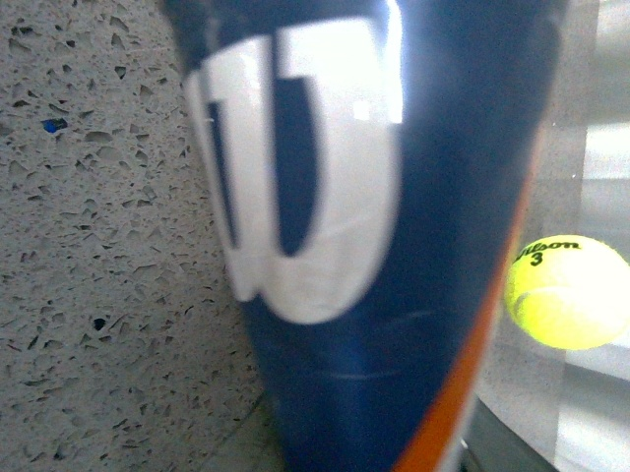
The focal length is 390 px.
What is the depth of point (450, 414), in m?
0.066
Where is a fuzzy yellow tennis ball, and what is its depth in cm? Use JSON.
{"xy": [568, 291], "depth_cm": 21.1}
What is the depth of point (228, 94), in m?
0.090
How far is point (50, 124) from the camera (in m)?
0.077
